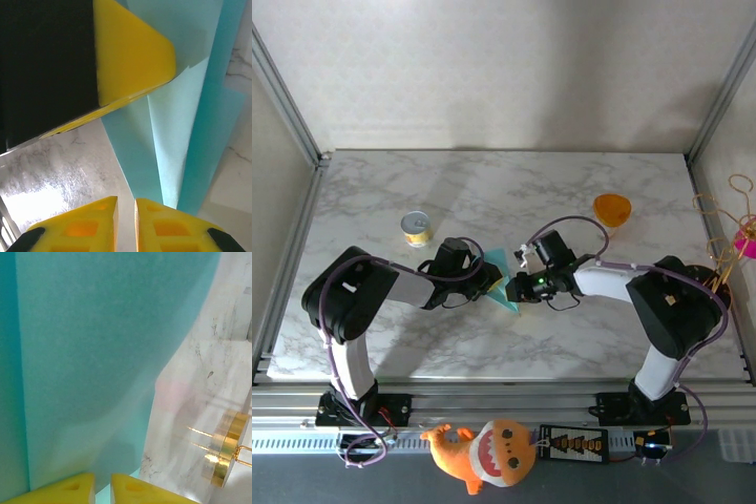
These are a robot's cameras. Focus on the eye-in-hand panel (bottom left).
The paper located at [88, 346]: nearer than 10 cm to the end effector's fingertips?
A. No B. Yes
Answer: B
